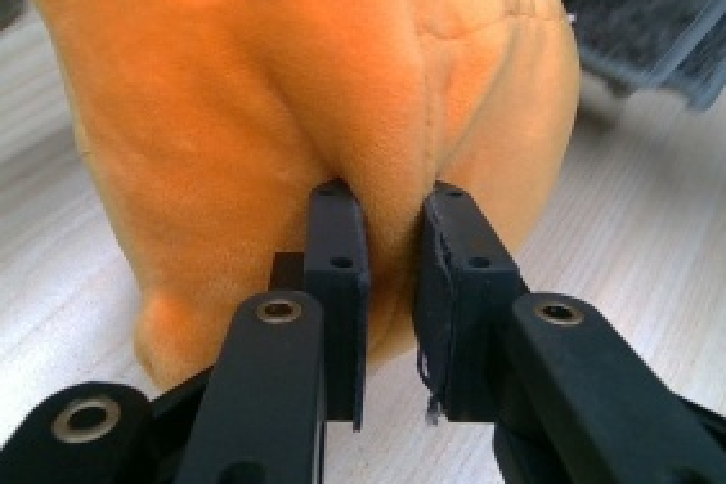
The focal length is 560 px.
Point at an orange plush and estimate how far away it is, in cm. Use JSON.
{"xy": [312, 37], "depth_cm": 8.6}
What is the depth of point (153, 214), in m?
0.100
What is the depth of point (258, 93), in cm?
9.3
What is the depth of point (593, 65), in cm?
18.1
